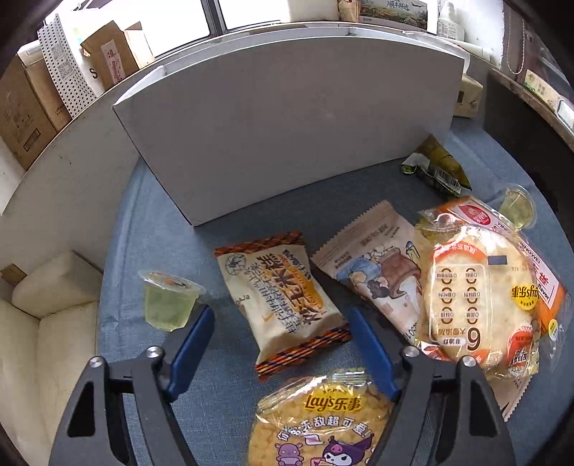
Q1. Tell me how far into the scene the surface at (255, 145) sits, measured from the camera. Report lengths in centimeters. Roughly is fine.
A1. Roughly 13 cm.

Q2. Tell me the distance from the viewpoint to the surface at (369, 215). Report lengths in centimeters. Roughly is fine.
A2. Roughly 14 cm.

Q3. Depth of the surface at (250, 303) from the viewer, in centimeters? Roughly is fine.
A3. Roughly 12 cm.

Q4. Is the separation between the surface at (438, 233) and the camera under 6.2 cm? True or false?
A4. False.

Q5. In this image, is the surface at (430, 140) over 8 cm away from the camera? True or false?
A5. True.

